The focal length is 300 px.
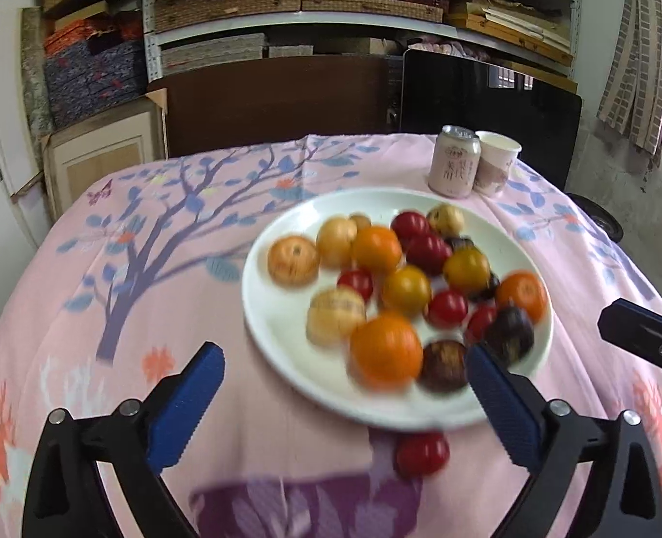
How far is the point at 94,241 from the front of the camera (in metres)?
0.31

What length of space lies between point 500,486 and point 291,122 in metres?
1.12

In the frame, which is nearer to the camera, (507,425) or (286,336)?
(507,425)

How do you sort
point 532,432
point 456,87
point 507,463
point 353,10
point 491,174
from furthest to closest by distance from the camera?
point 456,87 > point 353,10 > point 491,174 > point 507,463 > point 532,432

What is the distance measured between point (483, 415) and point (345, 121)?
108.1 centimetres

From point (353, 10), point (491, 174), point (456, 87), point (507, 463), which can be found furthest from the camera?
point (456, 87)

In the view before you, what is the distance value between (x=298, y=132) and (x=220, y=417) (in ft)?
3.39

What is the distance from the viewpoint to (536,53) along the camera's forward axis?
0.85 m

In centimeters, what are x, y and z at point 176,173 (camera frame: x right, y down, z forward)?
(-25.7, -15.6, 42.8)

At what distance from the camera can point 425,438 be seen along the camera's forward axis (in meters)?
0.14

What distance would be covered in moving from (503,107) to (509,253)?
3.445 feet

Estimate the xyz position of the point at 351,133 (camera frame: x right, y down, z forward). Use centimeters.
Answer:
(7.4, -51.4, 104.6)

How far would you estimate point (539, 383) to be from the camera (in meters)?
0.18

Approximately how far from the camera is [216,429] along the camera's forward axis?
6.52 inches

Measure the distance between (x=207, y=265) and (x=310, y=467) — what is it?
20.6cm

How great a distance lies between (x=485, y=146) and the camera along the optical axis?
0.35 m

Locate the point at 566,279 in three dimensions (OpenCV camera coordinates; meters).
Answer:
(0.261, 0.013, 0.256)

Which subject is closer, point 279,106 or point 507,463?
point 507,463

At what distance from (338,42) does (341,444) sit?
49.35 inches

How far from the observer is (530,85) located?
0.86 meters

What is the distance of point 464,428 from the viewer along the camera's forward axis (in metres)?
0.17

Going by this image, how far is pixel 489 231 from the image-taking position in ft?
0.92

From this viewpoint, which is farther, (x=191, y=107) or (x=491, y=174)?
(x=191, y=107)
